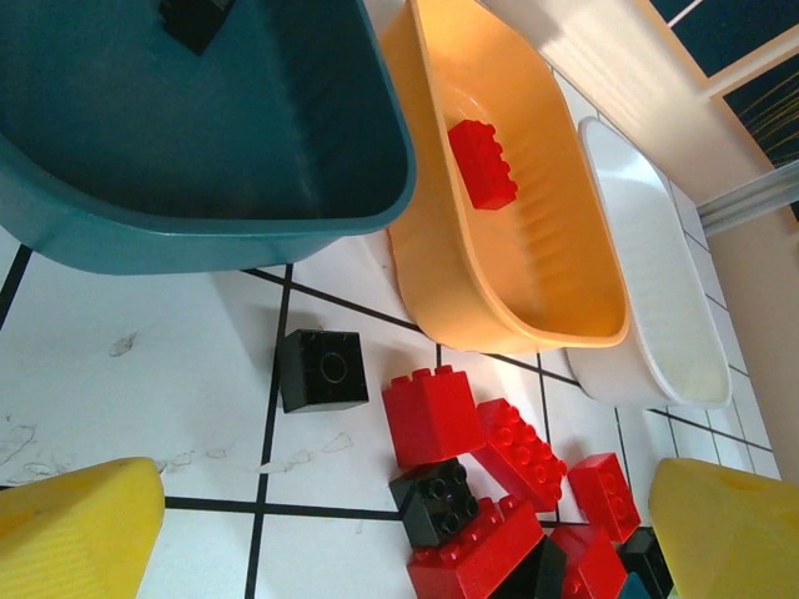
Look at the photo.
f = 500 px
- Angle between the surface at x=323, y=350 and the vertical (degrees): 89
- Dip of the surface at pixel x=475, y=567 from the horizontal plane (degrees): 2
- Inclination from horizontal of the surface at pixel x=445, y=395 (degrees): 2
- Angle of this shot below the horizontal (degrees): 44
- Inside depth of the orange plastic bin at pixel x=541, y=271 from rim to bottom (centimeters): 6
